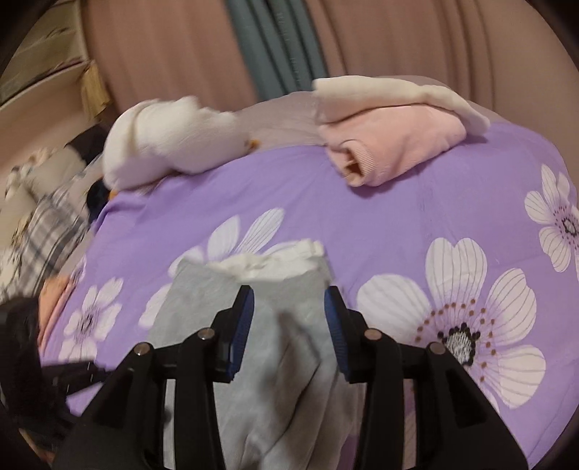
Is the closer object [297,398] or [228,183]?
[297,398]

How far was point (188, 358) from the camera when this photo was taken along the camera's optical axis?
0.202 ft

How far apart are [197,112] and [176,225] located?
220 millimetres

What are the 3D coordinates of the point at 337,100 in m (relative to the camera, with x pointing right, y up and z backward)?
(0.065, 0.187, -0.260)

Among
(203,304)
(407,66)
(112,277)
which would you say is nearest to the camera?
(203,304)

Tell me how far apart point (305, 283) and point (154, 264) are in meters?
0.32

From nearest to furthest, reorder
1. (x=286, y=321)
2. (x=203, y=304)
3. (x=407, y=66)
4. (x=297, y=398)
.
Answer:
1. (x=297, y=398)
2. (x=286, y=321)
3. (x=203, y=304)
4. (x=407, y=66)

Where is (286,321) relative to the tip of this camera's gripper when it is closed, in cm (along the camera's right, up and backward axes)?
(-0.4, -2.7, -2.9)

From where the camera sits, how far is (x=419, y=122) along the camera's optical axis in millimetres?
231

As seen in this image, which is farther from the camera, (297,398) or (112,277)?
(112,277)

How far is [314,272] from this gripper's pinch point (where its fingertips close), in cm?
7.4

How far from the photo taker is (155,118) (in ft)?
1.07

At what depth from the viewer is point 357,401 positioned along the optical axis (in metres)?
0.12

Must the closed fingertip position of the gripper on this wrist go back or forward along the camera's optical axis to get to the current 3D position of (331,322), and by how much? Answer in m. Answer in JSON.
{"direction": "back", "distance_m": 0.028}

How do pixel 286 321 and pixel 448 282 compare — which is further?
pixel 448 282

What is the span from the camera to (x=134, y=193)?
46.9 centimetres

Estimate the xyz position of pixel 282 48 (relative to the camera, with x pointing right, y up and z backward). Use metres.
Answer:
(-0.038, 0.880, -0.757)

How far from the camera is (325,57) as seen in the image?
2.481 feet

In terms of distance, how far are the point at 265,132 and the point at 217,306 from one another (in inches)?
20.18

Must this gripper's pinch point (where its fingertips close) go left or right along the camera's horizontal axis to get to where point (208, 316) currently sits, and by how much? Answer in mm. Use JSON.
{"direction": "left", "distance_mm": 72}

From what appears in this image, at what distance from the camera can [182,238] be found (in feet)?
1.23

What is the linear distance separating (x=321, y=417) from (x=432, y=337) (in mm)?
120

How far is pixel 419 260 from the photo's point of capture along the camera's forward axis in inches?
8.42

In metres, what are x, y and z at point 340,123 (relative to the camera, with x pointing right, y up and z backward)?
(0.076, 0.172, -0.300)

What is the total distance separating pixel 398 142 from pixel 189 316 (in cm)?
29.8

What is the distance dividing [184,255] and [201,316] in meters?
0.20

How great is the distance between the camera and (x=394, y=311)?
0.19 meters
